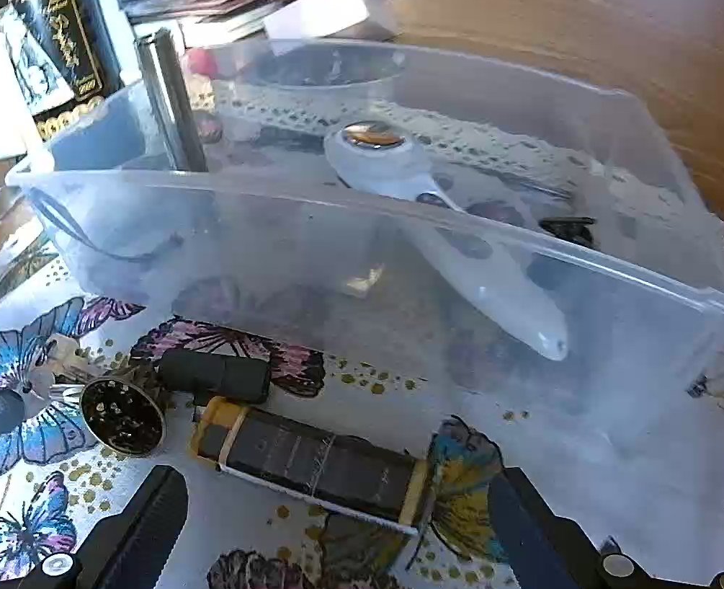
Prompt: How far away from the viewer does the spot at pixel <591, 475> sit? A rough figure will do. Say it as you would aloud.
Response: Thirteen centimetres.

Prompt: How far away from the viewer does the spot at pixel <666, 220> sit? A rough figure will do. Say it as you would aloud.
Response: Thirteen centimetres.

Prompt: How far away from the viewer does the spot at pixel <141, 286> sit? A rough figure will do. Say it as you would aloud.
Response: Seventeen centimetres.

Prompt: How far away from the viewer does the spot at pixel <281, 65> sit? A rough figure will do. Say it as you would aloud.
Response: Twenty-five centimetres.

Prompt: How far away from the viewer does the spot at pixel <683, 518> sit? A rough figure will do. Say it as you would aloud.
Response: Eleven centimetres.

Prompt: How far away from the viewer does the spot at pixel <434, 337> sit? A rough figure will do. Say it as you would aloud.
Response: Fourteen centimetres.

